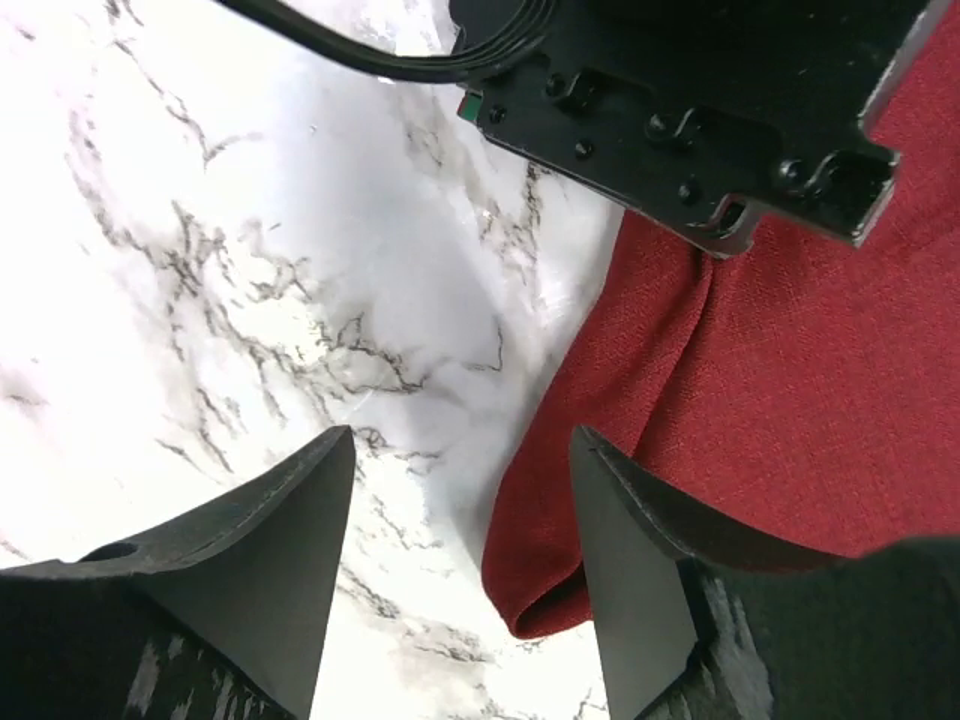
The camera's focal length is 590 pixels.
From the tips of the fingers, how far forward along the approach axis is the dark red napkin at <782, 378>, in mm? 38
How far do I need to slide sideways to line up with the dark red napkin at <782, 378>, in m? right 0.10
